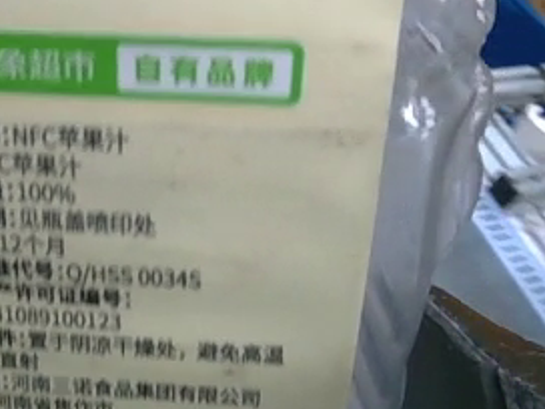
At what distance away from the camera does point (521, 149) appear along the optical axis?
0.84 m

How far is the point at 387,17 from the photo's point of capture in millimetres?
65

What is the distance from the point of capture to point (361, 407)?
0.280 feet

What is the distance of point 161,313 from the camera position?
75 millimetres

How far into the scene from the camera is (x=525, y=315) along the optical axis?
0.70 metres

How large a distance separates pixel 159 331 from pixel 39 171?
0.02m

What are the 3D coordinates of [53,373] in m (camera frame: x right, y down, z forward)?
(-0.022, 0.017, 0.077)

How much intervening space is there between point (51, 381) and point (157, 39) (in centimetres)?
3.7

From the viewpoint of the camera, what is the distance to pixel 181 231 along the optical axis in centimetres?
7.2

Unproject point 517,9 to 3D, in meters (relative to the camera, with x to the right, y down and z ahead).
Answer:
(0.526, -0.426, 1.772)

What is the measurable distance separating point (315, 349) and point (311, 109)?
0.03 m

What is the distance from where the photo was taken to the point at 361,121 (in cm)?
6.9

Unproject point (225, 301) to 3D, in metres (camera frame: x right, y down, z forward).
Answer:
(-0.005, 0.009, 0.075)

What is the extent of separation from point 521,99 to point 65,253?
0.86 metres

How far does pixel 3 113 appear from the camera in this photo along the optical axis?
6.6 cm

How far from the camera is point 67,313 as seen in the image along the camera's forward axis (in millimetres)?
74
